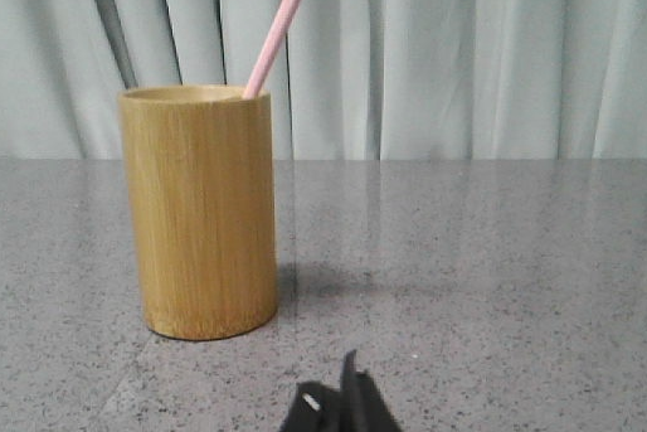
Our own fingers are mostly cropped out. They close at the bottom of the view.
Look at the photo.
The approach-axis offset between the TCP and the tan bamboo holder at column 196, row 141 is 21 cm.
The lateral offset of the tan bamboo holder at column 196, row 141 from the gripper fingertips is 7 cm to the left.
